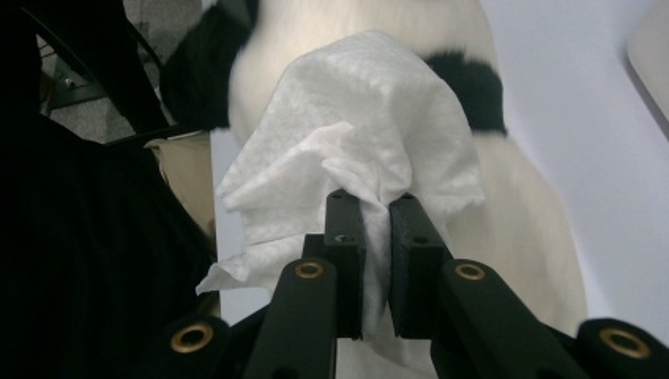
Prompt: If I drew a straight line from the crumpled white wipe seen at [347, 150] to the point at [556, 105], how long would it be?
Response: Around 22.7 centimeters, point to point.

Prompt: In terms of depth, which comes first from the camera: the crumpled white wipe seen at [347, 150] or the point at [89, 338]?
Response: Going with the crumpled white wipe seen at [347, 150].

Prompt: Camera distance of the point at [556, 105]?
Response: Roughly 25.3 centimeters from the viewpoint.

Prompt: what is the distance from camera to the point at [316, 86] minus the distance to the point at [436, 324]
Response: Just about 2.7 centimeters.

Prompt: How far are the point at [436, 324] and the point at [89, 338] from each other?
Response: The distance is about 31.3 centimeters.

